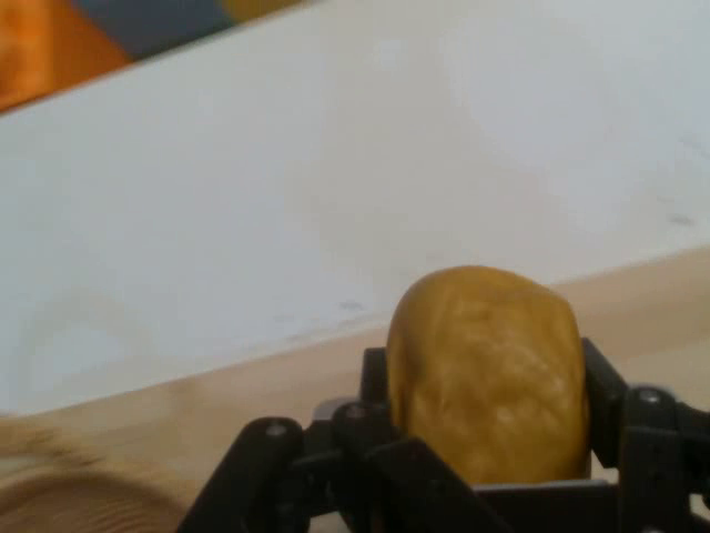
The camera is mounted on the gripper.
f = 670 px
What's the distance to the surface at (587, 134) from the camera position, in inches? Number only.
15.3
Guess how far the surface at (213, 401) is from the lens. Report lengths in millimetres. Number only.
396
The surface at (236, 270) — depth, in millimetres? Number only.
424
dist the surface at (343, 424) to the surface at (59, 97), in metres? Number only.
0.465
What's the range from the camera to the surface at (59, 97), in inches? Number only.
20.0
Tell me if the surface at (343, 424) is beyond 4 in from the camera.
yes
